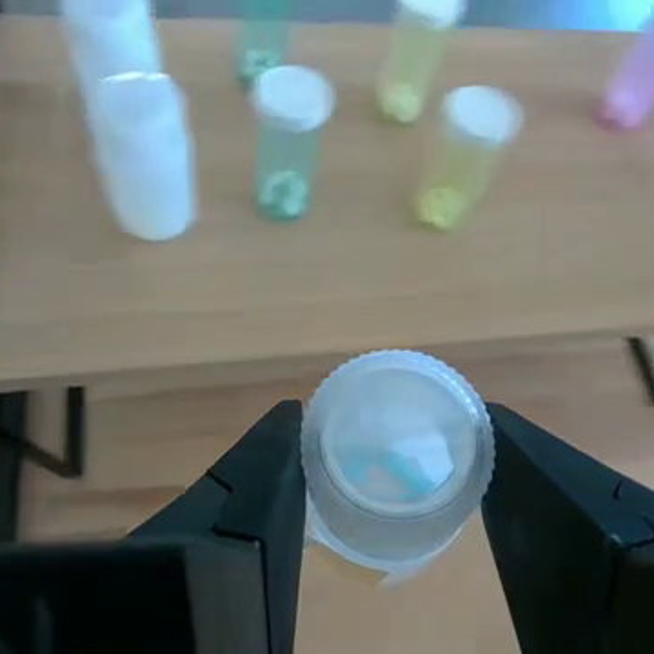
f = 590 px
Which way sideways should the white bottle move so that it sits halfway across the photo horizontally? right
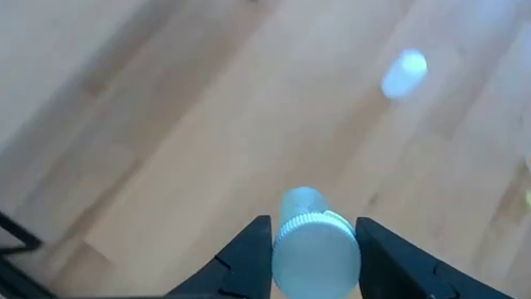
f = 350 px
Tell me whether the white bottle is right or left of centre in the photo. right
